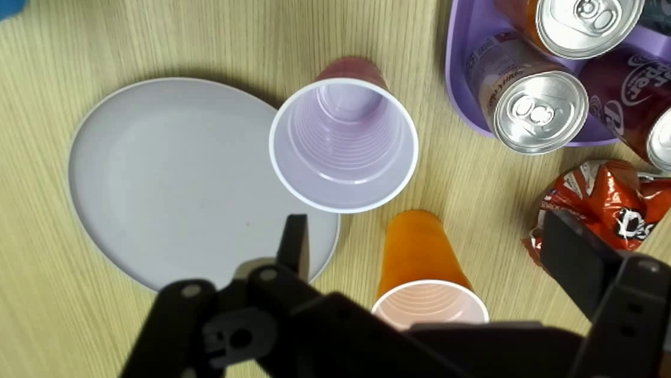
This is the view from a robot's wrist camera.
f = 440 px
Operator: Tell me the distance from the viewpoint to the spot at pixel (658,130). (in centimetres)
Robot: About 25.2 centimetres from the camera.
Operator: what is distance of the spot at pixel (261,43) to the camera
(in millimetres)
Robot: The camera is 361 millimetres from the spot at pixel (261,43).
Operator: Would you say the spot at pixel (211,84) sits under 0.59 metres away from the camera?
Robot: yep
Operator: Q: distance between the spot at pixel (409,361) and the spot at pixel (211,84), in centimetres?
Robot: Approximately 34.3 centimetres.
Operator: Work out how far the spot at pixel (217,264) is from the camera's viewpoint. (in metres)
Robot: It's about 0.477 metres away.
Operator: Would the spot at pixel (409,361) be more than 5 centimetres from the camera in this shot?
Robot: yep
